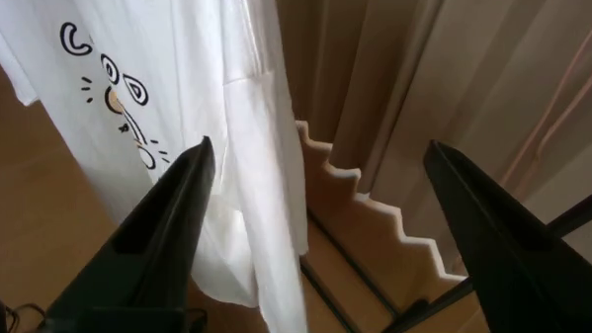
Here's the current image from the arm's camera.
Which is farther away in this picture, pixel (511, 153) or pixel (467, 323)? pixel (467, 323)
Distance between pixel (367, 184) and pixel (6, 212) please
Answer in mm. 1454
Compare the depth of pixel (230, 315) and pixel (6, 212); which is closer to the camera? pixel (230, 315)
